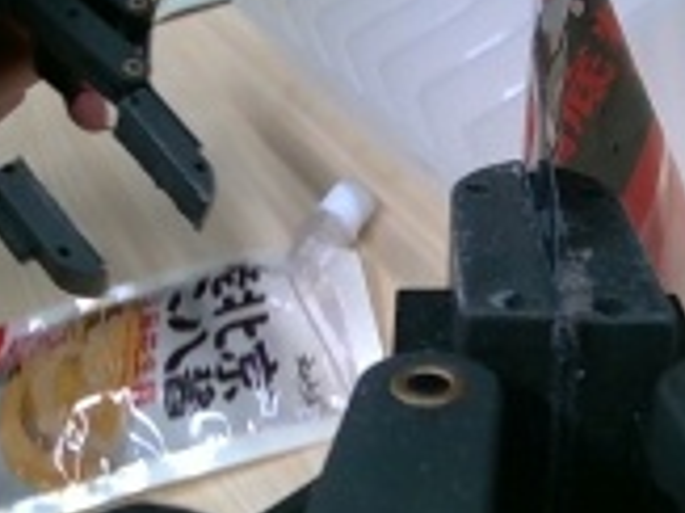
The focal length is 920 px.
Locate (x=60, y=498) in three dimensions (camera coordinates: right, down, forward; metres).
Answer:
(-0.084, 0.073, 0.296)

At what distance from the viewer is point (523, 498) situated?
0.08 meters

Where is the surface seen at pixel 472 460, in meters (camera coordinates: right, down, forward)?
(0.009, 0.014, 0.063)

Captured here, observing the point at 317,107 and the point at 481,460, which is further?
the point at 317,107

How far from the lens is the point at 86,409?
0.30m

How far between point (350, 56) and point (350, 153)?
0.159 ft

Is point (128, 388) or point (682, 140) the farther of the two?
point (128, 388)

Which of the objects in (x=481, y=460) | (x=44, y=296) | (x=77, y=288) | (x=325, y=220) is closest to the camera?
(x=481, y=460)

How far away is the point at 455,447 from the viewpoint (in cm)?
6.4

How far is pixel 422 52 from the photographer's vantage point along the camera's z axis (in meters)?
0.33

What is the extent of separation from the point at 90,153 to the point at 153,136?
0.20 metres

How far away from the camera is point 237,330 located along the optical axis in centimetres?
30.2

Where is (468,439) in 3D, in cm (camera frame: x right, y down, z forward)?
(0.9, 1.3, 6.5)

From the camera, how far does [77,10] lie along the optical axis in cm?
27.6

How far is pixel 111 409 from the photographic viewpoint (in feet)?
0.98

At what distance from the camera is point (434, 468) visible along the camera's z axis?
62 mm

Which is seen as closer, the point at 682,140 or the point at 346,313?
the point at 682,140

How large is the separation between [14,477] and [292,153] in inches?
6.36

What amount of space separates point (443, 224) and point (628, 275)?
0.25m

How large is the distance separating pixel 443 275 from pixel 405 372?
0.782 ft

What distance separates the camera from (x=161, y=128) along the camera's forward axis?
265 mm

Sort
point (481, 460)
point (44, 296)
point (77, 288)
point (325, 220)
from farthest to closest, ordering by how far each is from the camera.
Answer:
point (44, 296) > point (325, 220) > point (77, 288) > point (481, 460)
